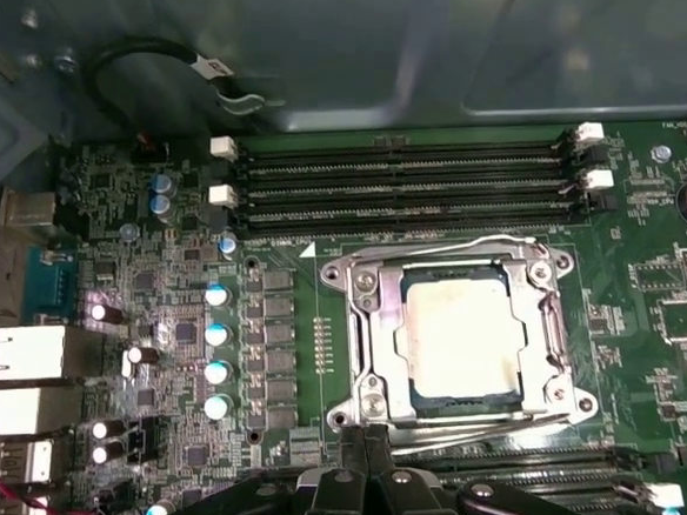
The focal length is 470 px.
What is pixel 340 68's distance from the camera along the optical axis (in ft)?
0.559

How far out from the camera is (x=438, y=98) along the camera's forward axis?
0.189 meters

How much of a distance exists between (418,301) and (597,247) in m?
0.082

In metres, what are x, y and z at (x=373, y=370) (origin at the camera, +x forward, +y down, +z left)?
(0.177, 0.043, -0.011)

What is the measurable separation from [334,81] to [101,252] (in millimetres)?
116

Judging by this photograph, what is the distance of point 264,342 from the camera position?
0.180 m

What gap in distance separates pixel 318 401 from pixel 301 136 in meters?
0.111

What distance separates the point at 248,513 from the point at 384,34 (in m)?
0.144

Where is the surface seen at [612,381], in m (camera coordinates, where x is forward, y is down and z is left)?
(0.183, 0.049, -0.106)

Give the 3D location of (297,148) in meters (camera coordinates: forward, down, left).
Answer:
(0.202, -0.047, 0.020)

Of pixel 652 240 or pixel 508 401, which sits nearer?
pixel 508 401

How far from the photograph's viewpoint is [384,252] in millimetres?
191

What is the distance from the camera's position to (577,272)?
193 millimetres

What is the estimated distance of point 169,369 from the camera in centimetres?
17.9

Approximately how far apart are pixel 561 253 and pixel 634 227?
0.036 meters

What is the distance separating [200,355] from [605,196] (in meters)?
0.169

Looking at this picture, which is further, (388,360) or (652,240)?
(652,240)

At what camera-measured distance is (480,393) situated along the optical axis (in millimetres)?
172

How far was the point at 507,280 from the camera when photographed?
185 mm

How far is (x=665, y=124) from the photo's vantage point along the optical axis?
21.2 centimetres

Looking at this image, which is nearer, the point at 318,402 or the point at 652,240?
the point at 318,402
